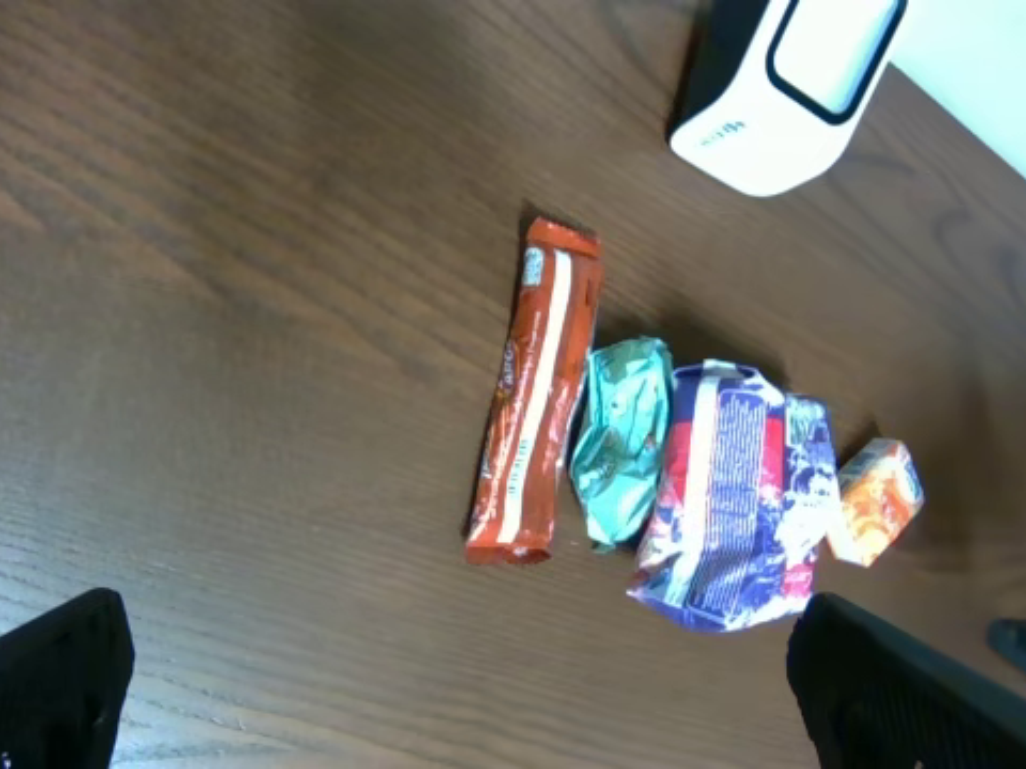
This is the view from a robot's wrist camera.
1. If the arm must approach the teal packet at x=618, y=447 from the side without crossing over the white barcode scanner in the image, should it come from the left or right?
left
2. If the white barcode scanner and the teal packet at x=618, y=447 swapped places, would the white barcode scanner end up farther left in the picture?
yes
